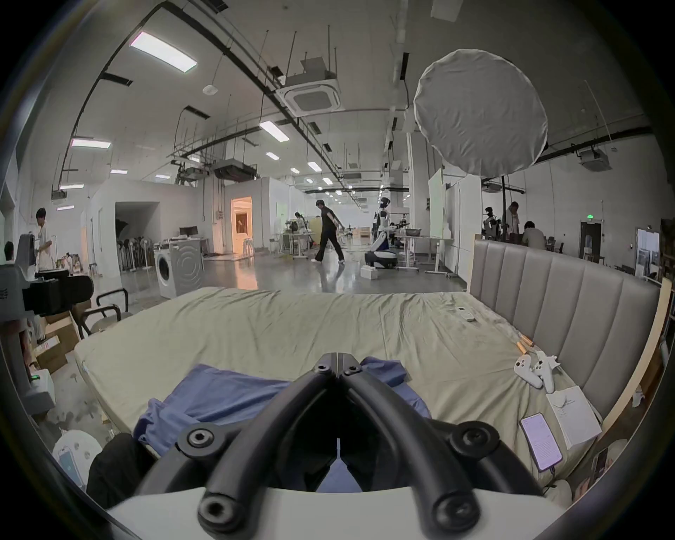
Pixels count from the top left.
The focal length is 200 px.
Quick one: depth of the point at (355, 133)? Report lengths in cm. around 671.9 cm
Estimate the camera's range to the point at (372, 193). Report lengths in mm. around 7298 mm
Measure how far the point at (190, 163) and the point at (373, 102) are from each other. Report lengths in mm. around 6567 mm
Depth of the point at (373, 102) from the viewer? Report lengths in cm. around 481.8 cm
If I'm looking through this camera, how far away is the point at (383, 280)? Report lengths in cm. around 332.1 cm
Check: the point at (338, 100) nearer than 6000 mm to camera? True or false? true
